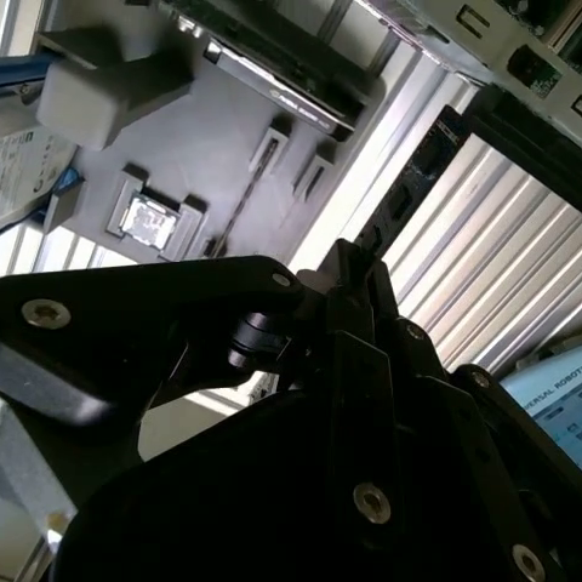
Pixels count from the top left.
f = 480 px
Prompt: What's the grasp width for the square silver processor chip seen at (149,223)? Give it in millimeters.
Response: roughly 37 millimeters

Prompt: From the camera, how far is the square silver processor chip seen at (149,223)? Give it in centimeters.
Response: roughly 35.9 centimeters

